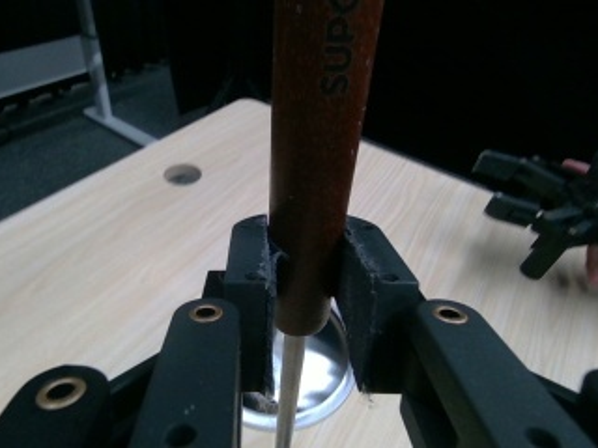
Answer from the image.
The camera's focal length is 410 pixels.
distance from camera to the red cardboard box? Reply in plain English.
This image doesn't seem to have a red cardboard box in it.
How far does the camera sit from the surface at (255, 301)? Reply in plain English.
The surface at (255, 301) sits about 7.5 cm away.
